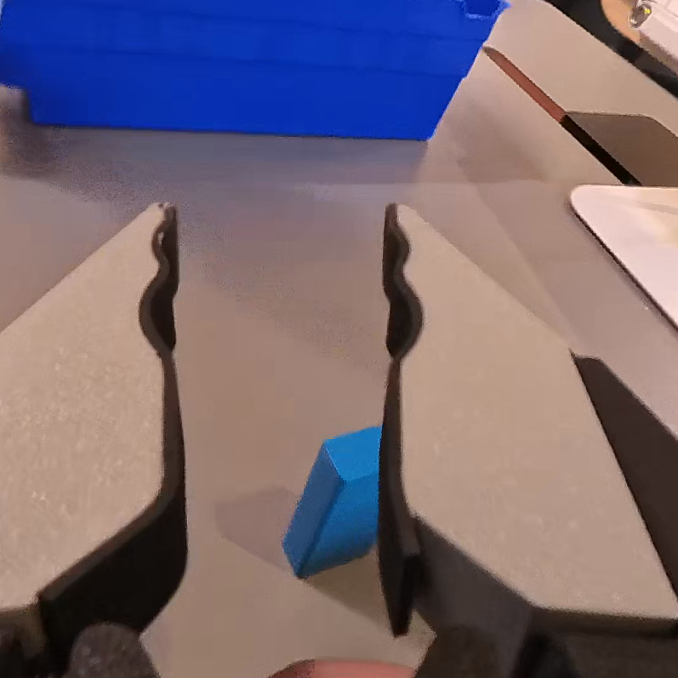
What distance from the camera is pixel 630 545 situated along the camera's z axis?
74mm

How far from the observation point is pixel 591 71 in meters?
0.66

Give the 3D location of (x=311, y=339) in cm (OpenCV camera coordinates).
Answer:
(-1.4, -0.3, 31.8)

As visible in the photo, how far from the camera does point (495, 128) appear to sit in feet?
1.71

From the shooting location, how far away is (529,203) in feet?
1.49

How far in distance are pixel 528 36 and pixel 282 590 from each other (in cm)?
64.4

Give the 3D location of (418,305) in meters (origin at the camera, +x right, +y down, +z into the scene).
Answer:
(0.011, -0.006, 0.104)

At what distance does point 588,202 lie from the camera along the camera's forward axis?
0.46 m

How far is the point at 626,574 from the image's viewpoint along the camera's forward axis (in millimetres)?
71

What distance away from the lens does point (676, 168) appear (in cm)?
54.7

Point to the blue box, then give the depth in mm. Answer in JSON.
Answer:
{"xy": [226, 15], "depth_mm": 353}

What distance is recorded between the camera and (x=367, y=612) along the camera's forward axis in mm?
238
